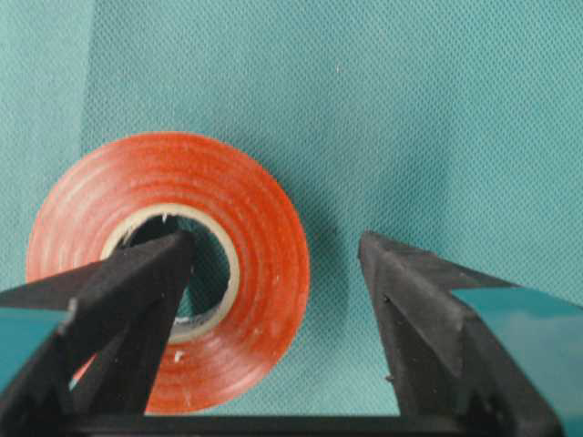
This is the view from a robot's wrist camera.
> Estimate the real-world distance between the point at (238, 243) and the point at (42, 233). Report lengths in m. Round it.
Straight line: 0.05 m.
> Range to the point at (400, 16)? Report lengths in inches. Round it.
Looks like 7 in.
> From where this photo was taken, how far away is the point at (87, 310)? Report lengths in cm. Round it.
I'd say 10 cm.
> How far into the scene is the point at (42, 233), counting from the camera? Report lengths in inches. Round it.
It's roughly 6 in from the lens.
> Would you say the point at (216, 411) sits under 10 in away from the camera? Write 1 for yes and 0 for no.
1
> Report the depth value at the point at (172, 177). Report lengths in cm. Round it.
Around 15 cm.
